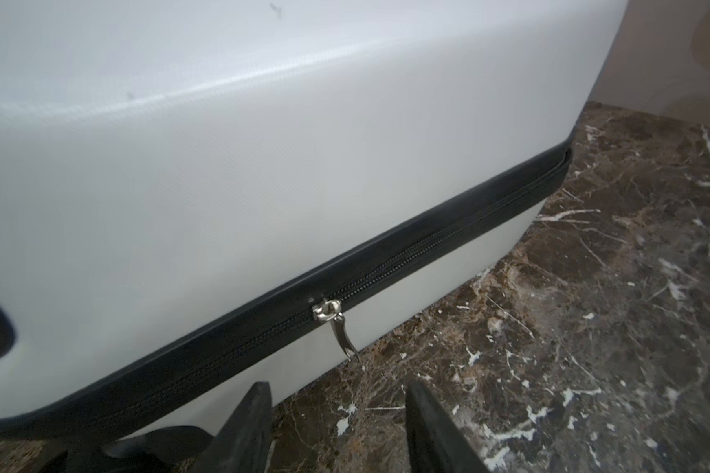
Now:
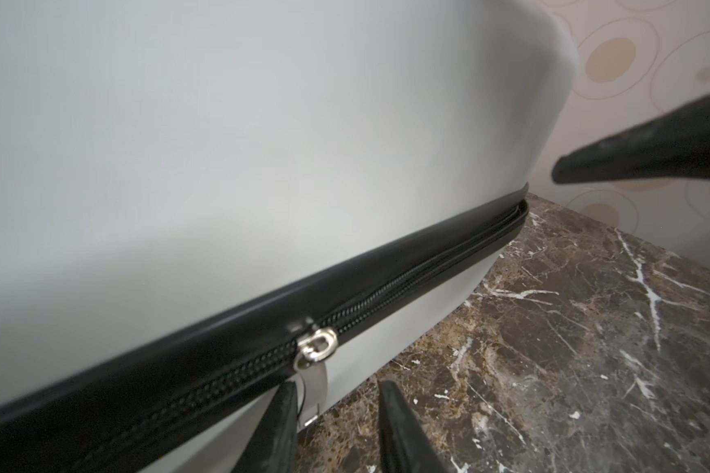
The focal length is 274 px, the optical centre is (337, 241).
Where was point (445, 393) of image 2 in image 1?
[466, 304]
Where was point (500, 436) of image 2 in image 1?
[511, 333]
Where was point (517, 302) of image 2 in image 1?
[549, 225]
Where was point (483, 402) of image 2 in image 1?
[500, 310]
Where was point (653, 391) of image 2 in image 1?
[686, 293]
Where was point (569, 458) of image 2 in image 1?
[574, 347]
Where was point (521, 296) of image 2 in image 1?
[556, 218]
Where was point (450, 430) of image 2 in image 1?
[467, 329]
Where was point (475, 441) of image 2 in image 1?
[488, 337]
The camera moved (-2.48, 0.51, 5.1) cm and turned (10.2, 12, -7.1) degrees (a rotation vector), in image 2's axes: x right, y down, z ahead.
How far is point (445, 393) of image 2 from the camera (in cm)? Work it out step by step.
In image 1: (466, 304)
Lens distortion: small, but non-square pixels can throw off triangulation
Depth by eye: about 20.0 cm
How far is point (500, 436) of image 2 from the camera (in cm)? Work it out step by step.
In image 1: (511, 333)
Lens distortion: small, but non-square pixels can throw off triangulation
Depth by eye: about 18.2 cm
